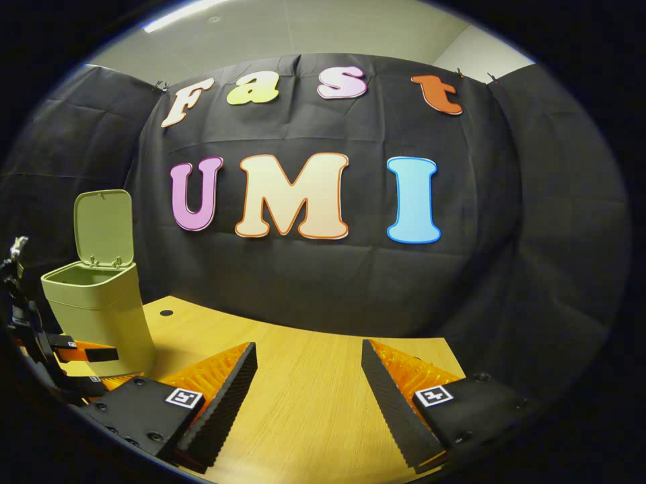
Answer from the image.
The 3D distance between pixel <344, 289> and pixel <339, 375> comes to 28.0 cm.
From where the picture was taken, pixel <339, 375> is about 42.9 cm away.
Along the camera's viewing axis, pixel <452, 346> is 58.6 cm out.
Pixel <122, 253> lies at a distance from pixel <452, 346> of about 102.4 cm.
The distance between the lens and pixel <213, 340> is 52.3 cm.
